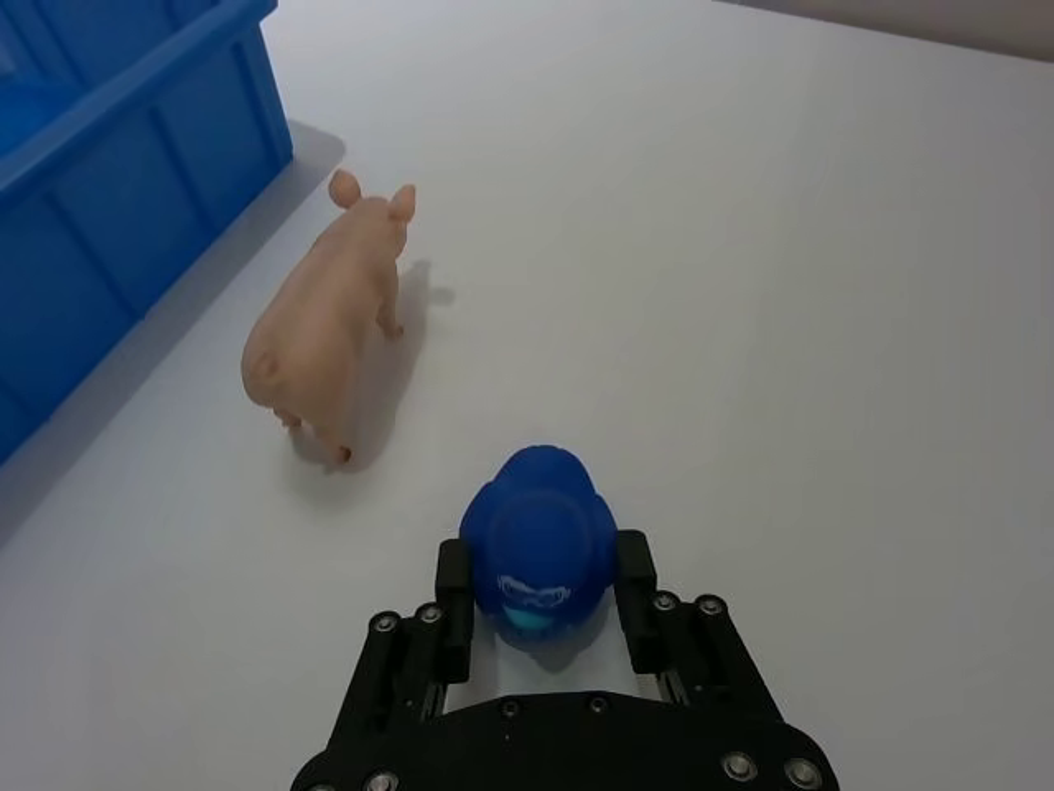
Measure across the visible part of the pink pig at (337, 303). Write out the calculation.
Actual size ≈ 8.0 cm
Edges: (286, 426), (382, 199)
Size in the image = sqrt((382 - 286)^2 + (426 - 199)^2) = 246 px
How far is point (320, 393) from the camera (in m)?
0.176
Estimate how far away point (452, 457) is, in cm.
20.7
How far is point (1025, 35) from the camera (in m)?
0.353
